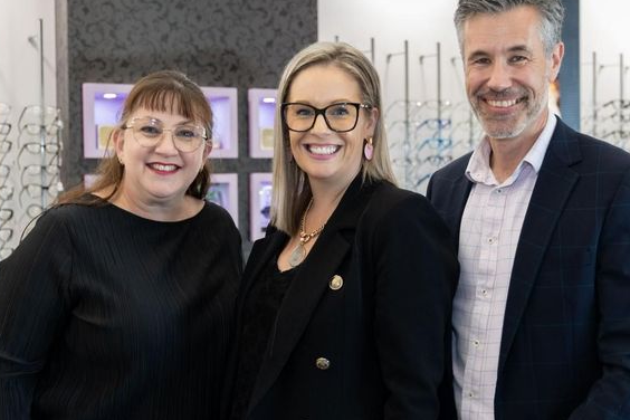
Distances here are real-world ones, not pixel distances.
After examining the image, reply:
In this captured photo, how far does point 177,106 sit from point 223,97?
9.34 ft

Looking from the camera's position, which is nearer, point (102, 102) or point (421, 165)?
point (102, 102)

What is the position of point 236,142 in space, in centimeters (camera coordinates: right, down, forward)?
(-51, -44, 495)

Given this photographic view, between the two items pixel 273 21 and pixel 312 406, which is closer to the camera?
pixel 312 406

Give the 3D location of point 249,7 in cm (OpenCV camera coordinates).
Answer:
(-42, -131, 490)

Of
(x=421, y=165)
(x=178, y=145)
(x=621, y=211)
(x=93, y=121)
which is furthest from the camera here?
(x=421, y=165)

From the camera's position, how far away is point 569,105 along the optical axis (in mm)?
6142

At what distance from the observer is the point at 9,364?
1.91m

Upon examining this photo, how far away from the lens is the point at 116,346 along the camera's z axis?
1936 mm

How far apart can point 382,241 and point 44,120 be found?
3.67 meters

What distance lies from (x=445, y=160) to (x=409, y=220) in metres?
4.42

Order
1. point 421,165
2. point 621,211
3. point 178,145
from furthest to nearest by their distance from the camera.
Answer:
1. point 421,165
2. point 178,145
3. point 621,211

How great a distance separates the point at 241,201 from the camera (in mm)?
5000

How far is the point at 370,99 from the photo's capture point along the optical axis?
177 centimetres

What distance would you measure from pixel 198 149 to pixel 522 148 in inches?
34.6

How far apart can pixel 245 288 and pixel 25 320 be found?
0.55 metres

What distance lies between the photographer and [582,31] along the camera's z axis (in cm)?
662

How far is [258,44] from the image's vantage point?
4.92 m

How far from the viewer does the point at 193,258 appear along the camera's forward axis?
214 cm

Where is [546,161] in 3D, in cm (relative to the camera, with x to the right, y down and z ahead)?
(50, -11, 163)

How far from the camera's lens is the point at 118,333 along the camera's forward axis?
1931 millimetres

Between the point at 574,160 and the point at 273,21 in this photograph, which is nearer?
the point at 574,160

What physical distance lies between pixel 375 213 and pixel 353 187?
16 centimetres
